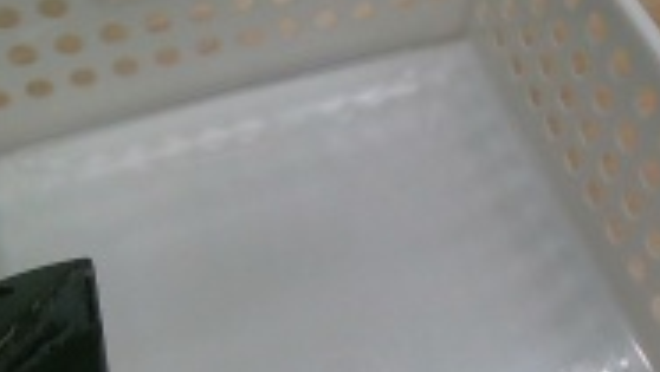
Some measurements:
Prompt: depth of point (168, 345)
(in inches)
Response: Approx. 9.8 inches

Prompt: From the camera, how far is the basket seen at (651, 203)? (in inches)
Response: Approx. 8.8 inches

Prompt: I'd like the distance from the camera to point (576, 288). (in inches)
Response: Approx. 10.0 inches

